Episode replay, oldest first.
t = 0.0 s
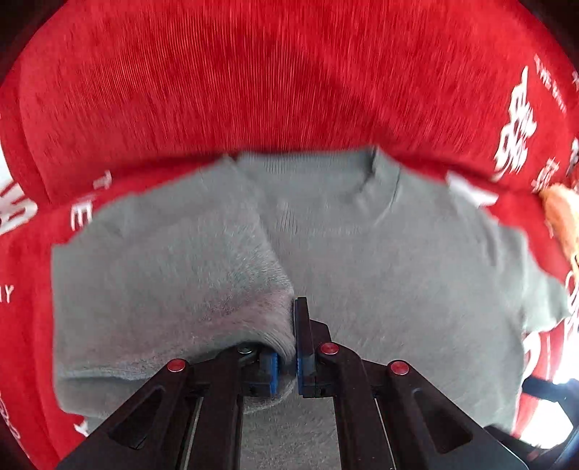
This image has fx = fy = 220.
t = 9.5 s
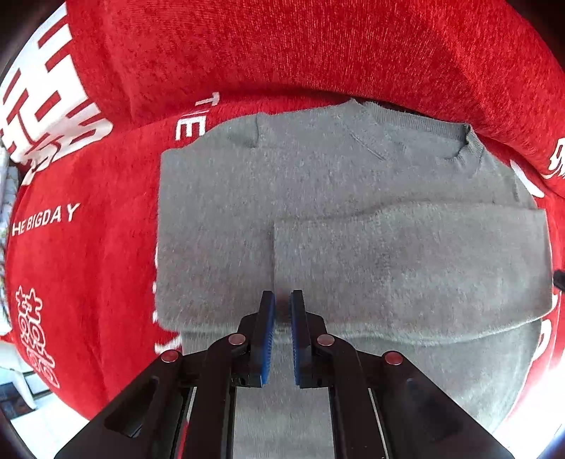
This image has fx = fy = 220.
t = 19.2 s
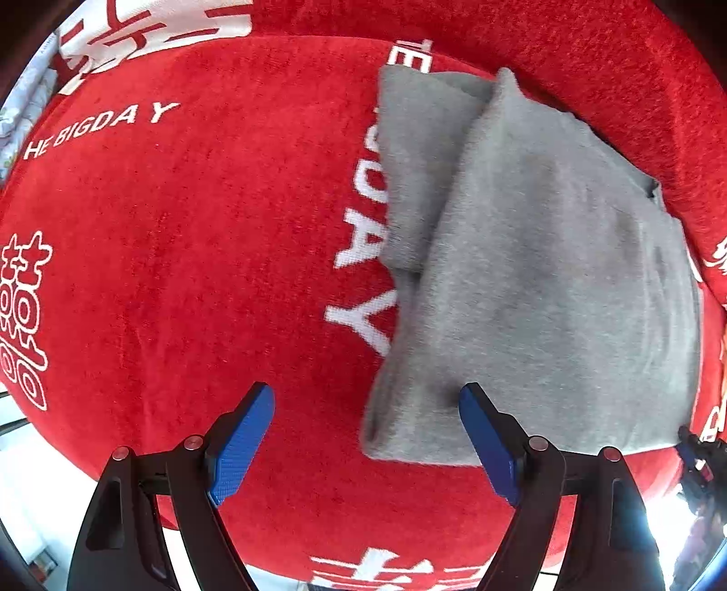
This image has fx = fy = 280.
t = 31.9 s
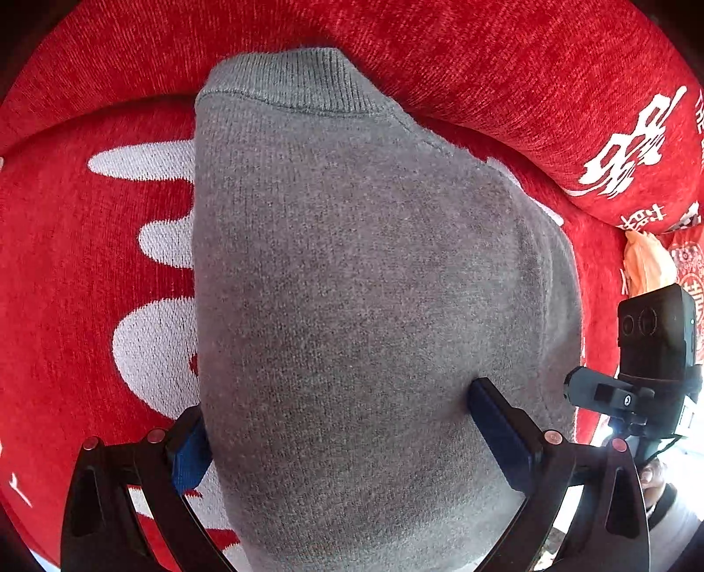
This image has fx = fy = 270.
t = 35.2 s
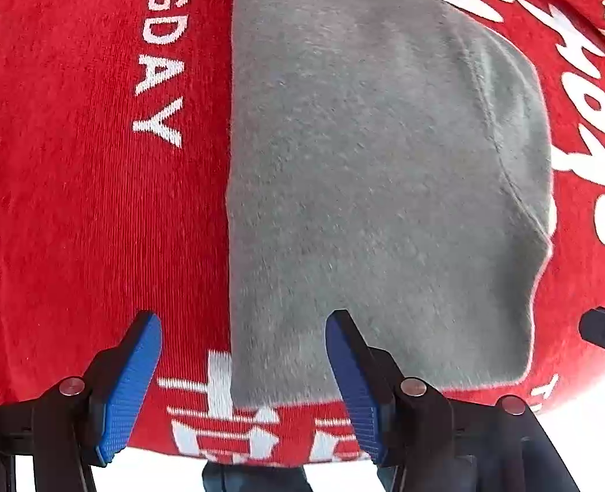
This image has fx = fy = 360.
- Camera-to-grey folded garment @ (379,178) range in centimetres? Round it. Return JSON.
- {"result_cm": 18}
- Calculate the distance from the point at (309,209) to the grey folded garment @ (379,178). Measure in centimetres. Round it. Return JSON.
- {"result_cm": 4}
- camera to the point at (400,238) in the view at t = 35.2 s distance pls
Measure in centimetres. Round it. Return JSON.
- {"result_cm": 19}
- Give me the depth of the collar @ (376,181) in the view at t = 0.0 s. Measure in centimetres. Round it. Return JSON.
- {"result_cm": 19}
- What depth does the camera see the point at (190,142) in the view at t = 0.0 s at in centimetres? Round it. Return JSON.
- {"result_cm": 19}
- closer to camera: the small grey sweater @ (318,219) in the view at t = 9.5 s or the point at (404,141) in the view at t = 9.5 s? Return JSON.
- {"result": "small grey sweater @ (318,219) in the view at t = 9.5 s"}
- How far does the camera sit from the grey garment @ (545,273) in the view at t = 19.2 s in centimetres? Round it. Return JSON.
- {"result_cm": 13}
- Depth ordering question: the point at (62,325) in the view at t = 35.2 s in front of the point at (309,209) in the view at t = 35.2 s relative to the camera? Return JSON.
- {"result": false}
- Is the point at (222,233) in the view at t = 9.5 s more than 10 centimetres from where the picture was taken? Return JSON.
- {"result": true}
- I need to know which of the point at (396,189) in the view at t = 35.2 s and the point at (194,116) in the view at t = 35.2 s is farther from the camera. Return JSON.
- {"result": "point at (194,116) in the view at t = 35.2 s"}
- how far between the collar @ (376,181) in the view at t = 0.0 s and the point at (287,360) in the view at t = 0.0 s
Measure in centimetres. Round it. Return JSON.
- {"result_cm": 17}
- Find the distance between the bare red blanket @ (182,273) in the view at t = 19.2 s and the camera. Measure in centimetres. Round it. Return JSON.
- {"result_cm": 15}
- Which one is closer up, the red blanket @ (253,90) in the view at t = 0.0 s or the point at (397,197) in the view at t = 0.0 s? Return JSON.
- {"result": "red blanket @ (253,90) in the view at t = 0.0 s"}
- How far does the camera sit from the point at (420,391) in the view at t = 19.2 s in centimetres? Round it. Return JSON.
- {"result_cm": 12}
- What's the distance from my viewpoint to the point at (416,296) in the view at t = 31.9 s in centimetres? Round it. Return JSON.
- {"result_cm": 11}
